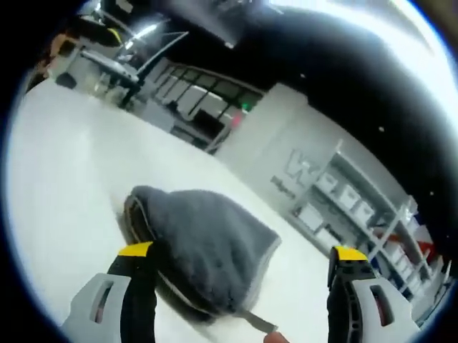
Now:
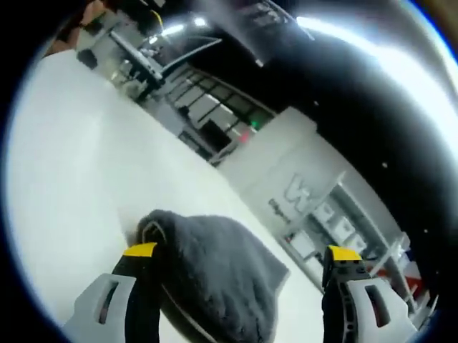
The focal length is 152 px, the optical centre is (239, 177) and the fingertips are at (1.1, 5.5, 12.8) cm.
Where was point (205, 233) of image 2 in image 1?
[183, 204]
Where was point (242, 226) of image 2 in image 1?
[226, 199]
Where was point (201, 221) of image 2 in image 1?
[182, 194]
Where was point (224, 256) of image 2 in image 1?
[200, 223]
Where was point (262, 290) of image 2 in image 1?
[241, 253]
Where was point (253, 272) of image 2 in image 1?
[233, 237]
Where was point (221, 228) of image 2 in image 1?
[202, 199]
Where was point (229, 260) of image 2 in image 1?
[205, 226]
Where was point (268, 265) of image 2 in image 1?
[254, 232]
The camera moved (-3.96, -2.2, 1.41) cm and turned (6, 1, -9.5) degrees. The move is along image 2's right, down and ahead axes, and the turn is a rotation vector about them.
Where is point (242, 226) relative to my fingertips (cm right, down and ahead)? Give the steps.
In image 1: (226, 199)
Lens distortion: small
With the camera's turn undone = (226, 199) rotated by (-6, -1, 9.5) degrees = (218, 213)
Disparity in x = 218 - 242 = -24 px
Pixels from centre = 218 - 239 = -21 px
Depth = (focal length * move right - pixels from centre * move ahead) / disparity = (152 * (-3.96) - (-21) * 1.41) / (-24) = (-601.92 - (-29.61)) / (-24) = -572.31 / (-24) = 23.8 cm
Right of the camera ≈ 0.5 cm
Down from the camera ≈ 8.0 cm
From the fingertips = (right, down, depth) - fingertips = (0.5, 8.0, 23.8) - (1.1, 5.5, 12.8) = (-0.6, 2.5, 11.0) cm
Is that point where the fingertips would close? no
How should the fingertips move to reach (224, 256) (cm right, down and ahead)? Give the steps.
In image 1: (200, 223)
Lens distortion: small
With the camera's turn undone = (200, 223) rotated by (-6, -1, 9.5) degrees = (187, 234)
Disparity in x = 187 - 224 = -37 px
Pixels from centre = 187 - 239 = -52 px
Depth = (focal length * move right - pixels from centre * move ahead) / disparity = (152 * (-3.96) - (-52) * 1.41) / (-37) = (-601.92 - (-73.32)) / (-37) = -528.6 / (-37) = 14.3 cm
Right of the camera ≈ -1.5 cm
Down from the camera ≈ 8.2 cm
From the fingertips = (right, down, depth) - fingertips = (-1.5, 8.2, 14.3) - (1.1, 5.5, 12.8) = (-2.6, 2.7, 1.5) cm
Is that point where the fingertips would close? no
